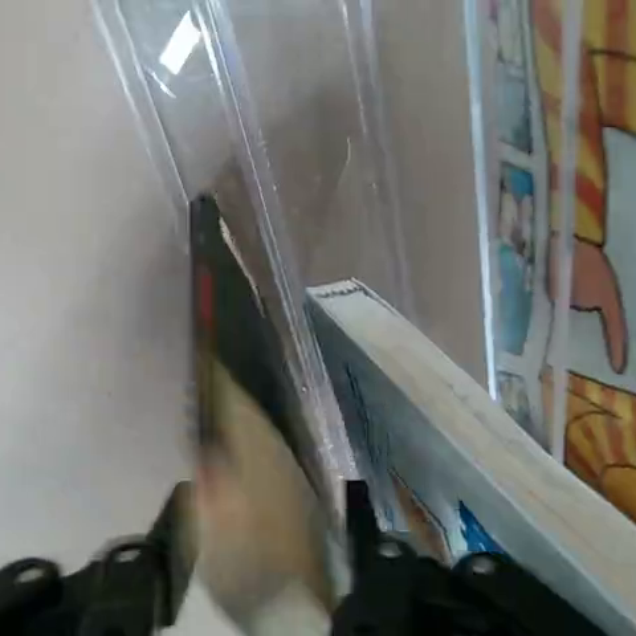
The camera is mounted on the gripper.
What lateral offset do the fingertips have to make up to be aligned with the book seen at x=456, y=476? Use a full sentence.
Seen from the wrist camera, the book seen at x=456, y=476 is offset from the fingertips by 4.7 cm right.
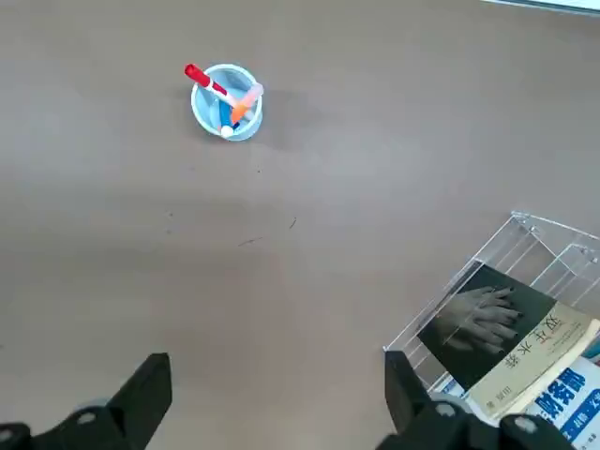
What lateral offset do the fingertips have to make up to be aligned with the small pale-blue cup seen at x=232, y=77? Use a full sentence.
Seen from the wrist camera, the small pale-blue cup seen at x=232, y=77 is offset from the fingertips by 8.5 cm left.
